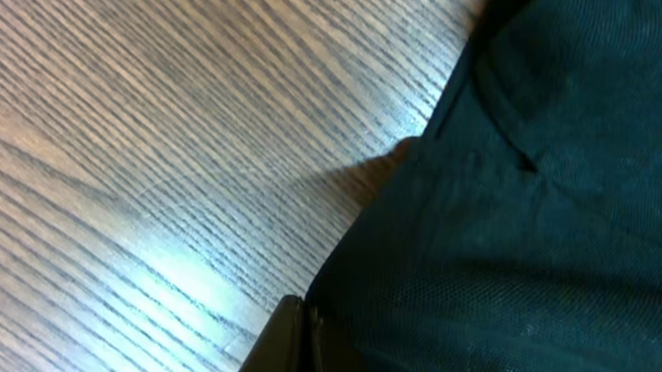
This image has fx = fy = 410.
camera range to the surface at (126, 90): 13.7 cm.
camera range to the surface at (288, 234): 14.8 cm.
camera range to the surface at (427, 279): 14.8 cm.
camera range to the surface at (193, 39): 13.4 cm.
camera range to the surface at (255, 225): 14.7 cm.
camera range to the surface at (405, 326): 15.2 cm.
